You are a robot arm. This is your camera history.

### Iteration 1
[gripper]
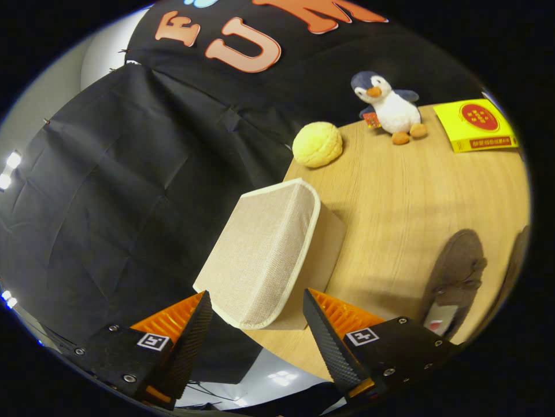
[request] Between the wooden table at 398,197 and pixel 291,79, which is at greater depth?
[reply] pixel 291,79
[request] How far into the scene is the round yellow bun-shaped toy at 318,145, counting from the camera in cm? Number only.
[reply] 54.5
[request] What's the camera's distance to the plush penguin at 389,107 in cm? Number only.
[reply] 33.4
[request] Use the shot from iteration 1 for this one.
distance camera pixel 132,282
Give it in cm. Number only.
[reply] 63.0

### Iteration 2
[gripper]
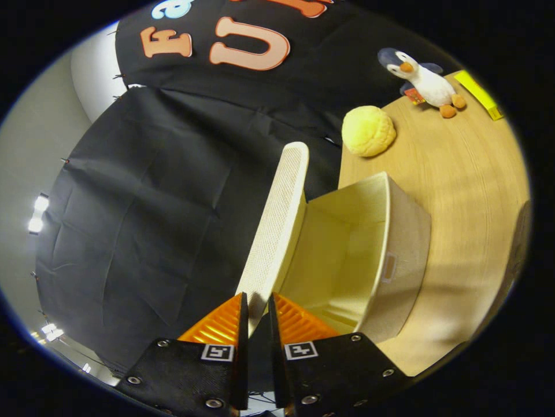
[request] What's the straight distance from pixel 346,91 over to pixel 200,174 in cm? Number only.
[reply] 83.0

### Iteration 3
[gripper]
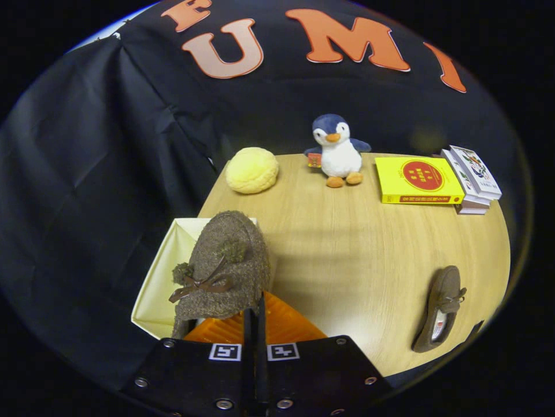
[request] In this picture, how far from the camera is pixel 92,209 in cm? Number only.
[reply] 47.2
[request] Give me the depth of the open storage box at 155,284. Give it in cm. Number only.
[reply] 30.6

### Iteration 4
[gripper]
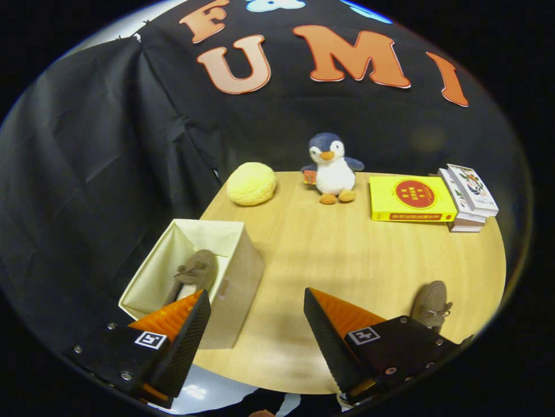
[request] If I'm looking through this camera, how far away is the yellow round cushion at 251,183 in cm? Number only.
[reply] 58.2
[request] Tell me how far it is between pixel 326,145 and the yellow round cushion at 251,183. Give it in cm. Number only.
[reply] 26.2
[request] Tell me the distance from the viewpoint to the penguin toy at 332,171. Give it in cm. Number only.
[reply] 53.1

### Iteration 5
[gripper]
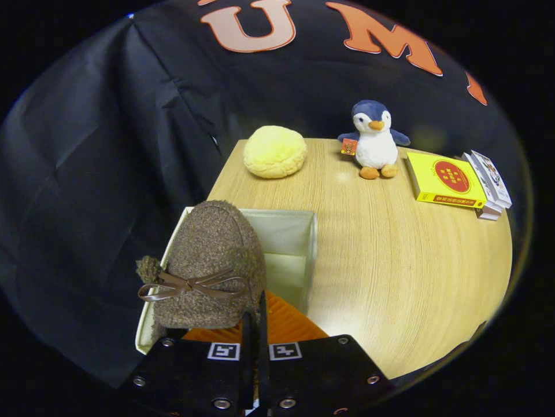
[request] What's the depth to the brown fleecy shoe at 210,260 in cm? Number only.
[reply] 12.5
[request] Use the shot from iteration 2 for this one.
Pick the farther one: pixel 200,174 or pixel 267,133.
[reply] pixel 267,133
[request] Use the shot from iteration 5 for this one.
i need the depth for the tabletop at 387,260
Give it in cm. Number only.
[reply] 33.2
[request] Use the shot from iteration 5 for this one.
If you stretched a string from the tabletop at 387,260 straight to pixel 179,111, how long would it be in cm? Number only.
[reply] 99.3
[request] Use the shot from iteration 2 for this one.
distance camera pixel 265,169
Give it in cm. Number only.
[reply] 102.0
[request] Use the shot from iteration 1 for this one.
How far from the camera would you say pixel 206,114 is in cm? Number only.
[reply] 95.9
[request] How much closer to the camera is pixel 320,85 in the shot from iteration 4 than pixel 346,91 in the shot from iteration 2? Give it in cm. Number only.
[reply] 8.6
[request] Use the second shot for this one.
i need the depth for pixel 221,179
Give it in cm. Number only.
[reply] 90.7
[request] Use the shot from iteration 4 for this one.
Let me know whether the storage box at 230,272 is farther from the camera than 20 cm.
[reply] yep
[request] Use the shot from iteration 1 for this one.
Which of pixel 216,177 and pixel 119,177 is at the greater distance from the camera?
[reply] pixel 216,177
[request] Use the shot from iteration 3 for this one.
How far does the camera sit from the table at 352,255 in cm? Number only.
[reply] 39.7
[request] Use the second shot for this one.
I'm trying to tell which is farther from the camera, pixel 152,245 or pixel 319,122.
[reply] pixel 319,122
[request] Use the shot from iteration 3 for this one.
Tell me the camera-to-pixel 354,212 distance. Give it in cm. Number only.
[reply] 47.3
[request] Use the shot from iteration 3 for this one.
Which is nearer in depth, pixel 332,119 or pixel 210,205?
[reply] pixel 332,119
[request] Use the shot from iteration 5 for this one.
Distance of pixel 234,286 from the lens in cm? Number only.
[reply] 11.3
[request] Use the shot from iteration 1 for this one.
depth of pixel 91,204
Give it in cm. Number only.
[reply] 55.0
